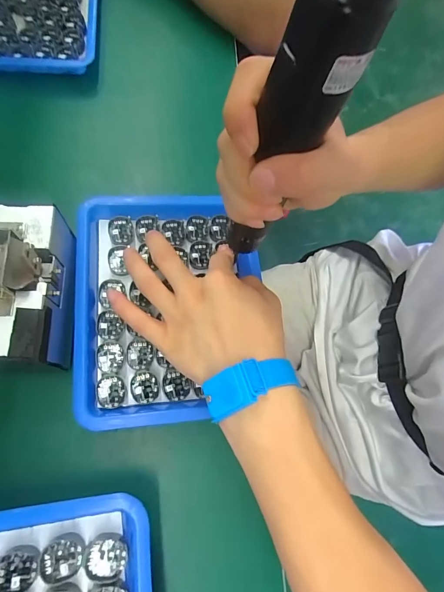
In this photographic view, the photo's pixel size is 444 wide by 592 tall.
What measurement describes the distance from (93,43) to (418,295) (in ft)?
1.50

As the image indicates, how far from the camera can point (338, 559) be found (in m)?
0.20

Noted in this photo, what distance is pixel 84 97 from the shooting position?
39.6cm

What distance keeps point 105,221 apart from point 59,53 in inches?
9.65

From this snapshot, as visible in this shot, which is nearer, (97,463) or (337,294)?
(97,463)

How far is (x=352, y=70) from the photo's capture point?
0.472 ft

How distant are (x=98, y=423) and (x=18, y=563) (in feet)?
0.32

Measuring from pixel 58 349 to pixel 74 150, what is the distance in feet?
0.73

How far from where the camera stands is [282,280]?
472 millimetres

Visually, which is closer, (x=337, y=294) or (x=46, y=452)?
(x=46, y=452)

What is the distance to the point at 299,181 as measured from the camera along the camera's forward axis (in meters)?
0.19

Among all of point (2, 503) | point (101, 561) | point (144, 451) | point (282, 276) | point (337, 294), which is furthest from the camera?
point (282, 276)

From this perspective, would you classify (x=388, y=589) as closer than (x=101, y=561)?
Yes

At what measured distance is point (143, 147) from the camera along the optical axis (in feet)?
1.31

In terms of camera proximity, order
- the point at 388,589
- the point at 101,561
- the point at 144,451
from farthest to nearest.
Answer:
the point at 144,451
the point at 101,561
the point at 388,589

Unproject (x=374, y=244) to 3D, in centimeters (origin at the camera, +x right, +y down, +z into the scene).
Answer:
(19.2, -6.5, 43.8)

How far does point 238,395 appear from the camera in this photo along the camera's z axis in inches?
8.43

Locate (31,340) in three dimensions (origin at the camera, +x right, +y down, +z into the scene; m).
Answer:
(-0.132, 0.031, 0.228)

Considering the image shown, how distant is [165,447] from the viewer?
31.9 cm

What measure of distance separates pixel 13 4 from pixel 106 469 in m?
0.57

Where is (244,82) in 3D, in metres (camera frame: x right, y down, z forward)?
(0.011, -0.110, 0.173)

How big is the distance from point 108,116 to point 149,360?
0.29 m

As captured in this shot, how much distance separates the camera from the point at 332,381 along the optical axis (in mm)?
418
